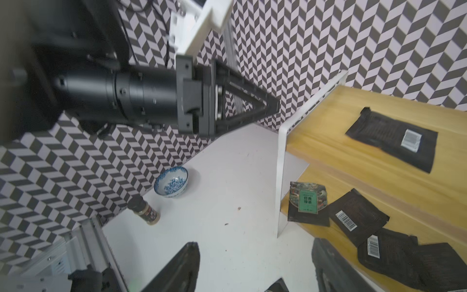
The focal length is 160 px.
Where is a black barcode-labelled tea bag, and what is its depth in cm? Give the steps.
Position in the image: (355, 215)
Opposite edges: (340, 229), (371, 202)
Apparent span = √((371 − 340)² + (229 − 202)²) = 41 px
True span ≈ 8.1 cm
Depth = focal length × true span / apparent span = 160 × 8.1 / 41 = 31.6 cm
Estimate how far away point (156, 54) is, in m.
0.52
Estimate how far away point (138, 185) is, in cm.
62.4
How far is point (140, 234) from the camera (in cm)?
50.1
